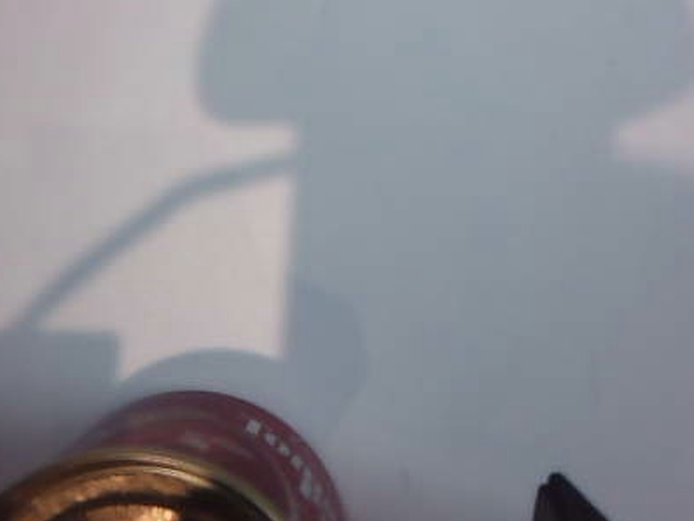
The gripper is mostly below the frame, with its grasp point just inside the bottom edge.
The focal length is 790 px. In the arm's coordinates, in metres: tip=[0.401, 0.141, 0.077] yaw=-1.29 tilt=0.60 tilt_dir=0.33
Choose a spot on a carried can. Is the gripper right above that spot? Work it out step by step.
Carried can: pixel (193, 506)
Where the gripper would land: (252, 489)
Error right in the picture: about -0.007 m
Error up in the picture: about -0.002 m
Picture right, in the arm's axes = (cos(yaw), sin(yaw)) = (cos(-1.29), sin(-1.29)) = (0.277, -0.961)
Picture up, in the arm's axes = (-sin(yaw), cos(yaw)) = (0.961, 0.277)
Move = error right * picture right + error up * picture up = -0.007 * (0.277, -0.961) + (-0.002) * (0.961, 0.277) = (-0.004, 0.006) m
Target = tip + move = (0.401, 0.141) + (-0.004, 0.006) = (0.397, 0.147) m
Distance to move = sqrt((-0.004)^2 + 0.006^2) = 0.007 m
Lined up (within 0.02 m)? 0.007 < 0.02, so yes
